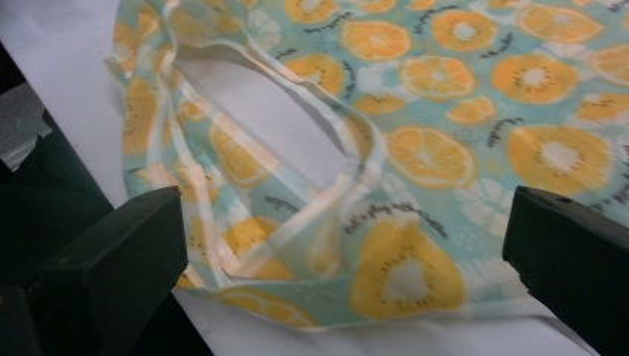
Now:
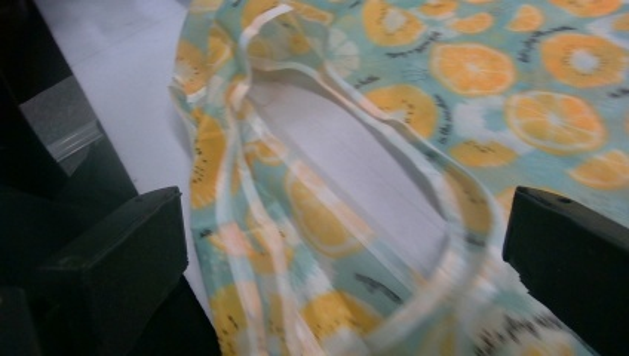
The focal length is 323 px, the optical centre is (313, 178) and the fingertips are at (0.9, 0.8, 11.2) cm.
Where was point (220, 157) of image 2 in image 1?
[151, 115]
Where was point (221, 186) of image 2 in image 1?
[153, 139]
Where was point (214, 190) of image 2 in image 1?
[145, 142]
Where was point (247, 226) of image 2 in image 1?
[174, 167]
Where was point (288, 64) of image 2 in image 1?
[217, 41]
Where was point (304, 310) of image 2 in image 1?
[226, 234]
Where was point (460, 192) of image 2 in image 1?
[357, 132]
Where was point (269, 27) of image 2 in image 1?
[197, 8]
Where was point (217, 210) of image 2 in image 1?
[147, 157]
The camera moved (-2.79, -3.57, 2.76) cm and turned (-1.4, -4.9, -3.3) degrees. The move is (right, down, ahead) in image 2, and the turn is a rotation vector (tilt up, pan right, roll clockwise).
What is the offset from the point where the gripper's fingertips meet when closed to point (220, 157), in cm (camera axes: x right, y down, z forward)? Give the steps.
Match in image 1: (151, 115)
Lens distortion: small
Corrected for the turn = (151, 115) rotated by (1.4, 4.9, 3.3) degrees = (187, 101)
Disparity in y = 101 − 157 = -56 px
Pixels from centre = 101 − 178 = -77 px
Depth = (focal length × move down − pixels from centre × move ahead) / disparity = (323 × (-3.57) − (-77) × 2.76) / (-56) = (-1153.11 − (-212.52)) / (-56) = -940.59 / (-56) = 16.8 cm
Right of the camera = (x − centre x) × depth / focal length = (220 − 313) × 16.8 / 323 = -4.8 cm
Down from the camera = (y − centre y) × depth / focal length = (157 − 178) × 16.8 / 323 = -1.1 cm
Offset = (right, down, depth) − fingertips = (-4.8, -1.1, 16.8) − (0.9, 0.8, 11.2) = (-5.7, -1.9, 5.6) cm
Between the fingers? no
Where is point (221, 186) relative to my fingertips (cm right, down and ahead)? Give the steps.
Match in image 1: (153, 139)
Lens distortion: small
Corrected for the turn = (153, 139) rotated by (1.4, 4.9, 3.3) degrees = (188, 124)
Disparity in y = 124 − 186 = -62 px
Pixels from centre = 124 − 178 = -54 px
Depth = (focal length × move down − pixels from centre × move ahead) / disparity = (323 × (-3.57) − (-54) × 2.76) / (-62) = (-1153.11 − (-149.04)) / (-62) = -1004.07 / (-62) = 16.2 cm
Right of the camera = (x − centre x) × depth / focal length = (221 − 313) × 16.2 / 323 = -4.6 cm
Down from the camera = (y − centre y) × depth / focal length = (186 − 178) × 16.2 / 323 = 0.4 cm
Offset = (right, down, depth) − fingertips = (-4.6, 0.4, 16.2) − (0.9, 0.8, 11.2) = (-5.5, -0.4, 5.0) cm
Between the fingers? no
